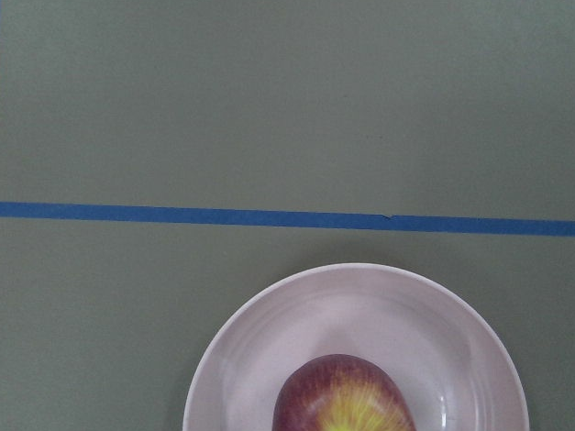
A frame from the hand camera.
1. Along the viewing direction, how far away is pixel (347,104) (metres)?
Depth: 0.279 metres.
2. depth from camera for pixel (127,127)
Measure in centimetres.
Somewhere near 28.0 centimetres.
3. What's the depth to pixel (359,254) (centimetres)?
I'd estimate 27.7 centimetres.
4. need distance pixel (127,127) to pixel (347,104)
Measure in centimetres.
It comes to 14.5 centimetres.
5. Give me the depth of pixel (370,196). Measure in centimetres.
Its depth is about 27.8 centimetres.
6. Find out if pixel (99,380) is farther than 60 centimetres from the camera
No
